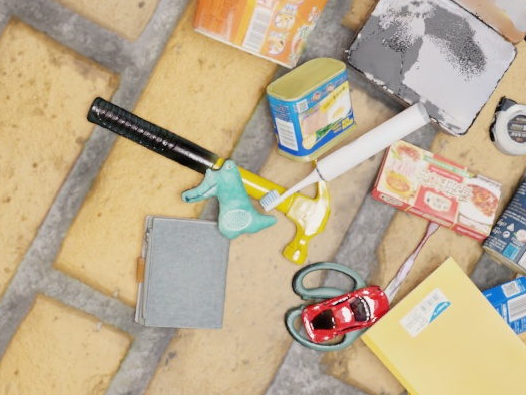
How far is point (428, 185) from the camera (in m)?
1.117
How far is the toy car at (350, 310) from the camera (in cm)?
110.6
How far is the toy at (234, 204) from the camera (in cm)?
106.4
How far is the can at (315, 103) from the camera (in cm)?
105.8
